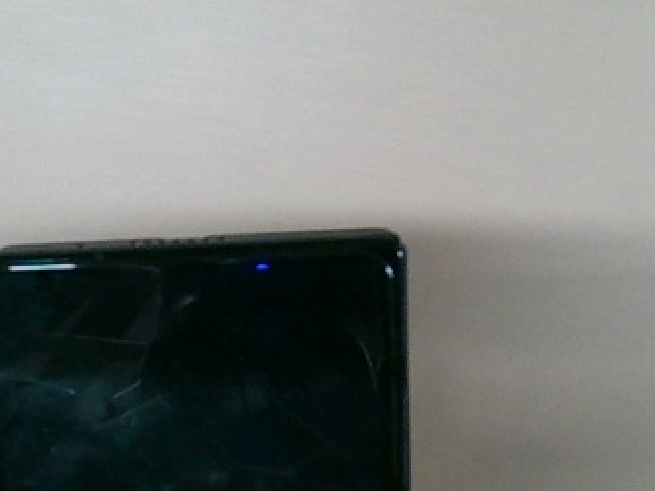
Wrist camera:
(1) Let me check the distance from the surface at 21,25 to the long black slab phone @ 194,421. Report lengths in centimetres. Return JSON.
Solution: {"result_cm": 11.9}
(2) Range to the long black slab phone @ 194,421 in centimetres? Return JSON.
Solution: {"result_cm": 13.1}
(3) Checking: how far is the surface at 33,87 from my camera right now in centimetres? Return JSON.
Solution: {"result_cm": 19.6}
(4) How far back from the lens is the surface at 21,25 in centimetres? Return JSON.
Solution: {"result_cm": 19.4}
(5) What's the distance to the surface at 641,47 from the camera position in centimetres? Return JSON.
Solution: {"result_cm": 20.6}
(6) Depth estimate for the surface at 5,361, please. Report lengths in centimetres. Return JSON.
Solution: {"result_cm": 12.9}
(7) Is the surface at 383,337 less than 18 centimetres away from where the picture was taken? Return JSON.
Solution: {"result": true}
